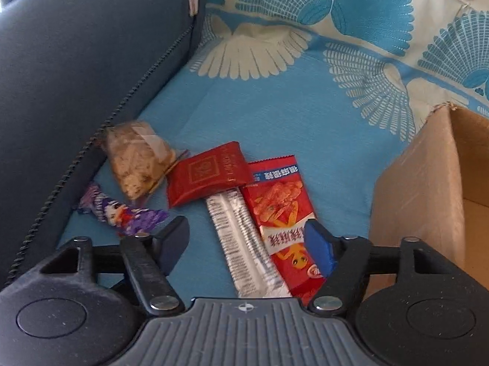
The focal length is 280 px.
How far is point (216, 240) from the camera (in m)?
0.200
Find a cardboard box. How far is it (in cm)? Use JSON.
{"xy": [466, 187], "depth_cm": 21.5}
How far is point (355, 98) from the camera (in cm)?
30.8
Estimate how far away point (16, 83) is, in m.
0.143
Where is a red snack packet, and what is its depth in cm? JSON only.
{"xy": [219, 169], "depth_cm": 21.6}
